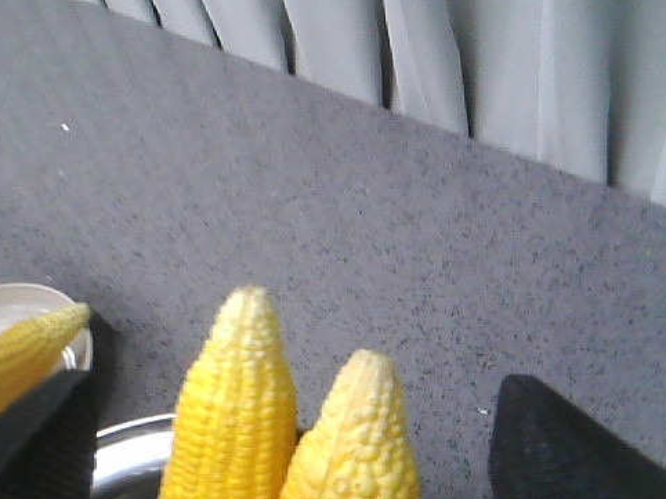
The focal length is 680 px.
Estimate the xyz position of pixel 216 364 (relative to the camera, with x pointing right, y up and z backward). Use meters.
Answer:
(-0.038, -0.037, -0.219)

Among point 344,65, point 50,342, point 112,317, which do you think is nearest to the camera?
point 50,342

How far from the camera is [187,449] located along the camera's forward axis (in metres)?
0.223

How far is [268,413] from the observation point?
0.220 meters

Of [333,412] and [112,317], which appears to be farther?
[112,317]

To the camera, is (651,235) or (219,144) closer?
(651,235)

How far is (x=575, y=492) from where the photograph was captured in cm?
9.1

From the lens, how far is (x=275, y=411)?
221mm

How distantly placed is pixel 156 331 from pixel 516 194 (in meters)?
0.275

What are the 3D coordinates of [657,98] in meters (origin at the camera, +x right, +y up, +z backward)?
(0.195, 0.091, -0.427)

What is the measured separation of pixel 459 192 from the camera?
0.511 meters

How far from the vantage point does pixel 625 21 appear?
40.5cm

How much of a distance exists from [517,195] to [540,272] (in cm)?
7.3

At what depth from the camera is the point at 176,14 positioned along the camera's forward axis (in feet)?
2.475

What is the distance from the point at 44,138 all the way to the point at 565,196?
1.692ft

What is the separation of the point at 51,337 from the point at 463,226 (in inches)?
11.47

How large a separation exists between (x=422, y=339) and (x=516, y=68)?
0.203m

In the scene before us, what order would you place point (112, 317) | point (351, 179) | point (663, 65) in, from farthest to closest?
point (351, 179)
point (112, 317)
point (663, 65)

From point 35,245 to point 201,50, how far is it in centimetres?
29.7

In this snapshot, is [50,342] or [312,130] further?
[312,130]

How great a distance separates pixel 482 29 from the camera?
49.1 centimetres

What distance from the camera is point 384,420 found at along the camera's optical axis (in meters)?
0.193

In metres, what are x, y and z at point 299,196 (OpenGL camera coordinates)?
(-0.027, 0.042, -0.549)
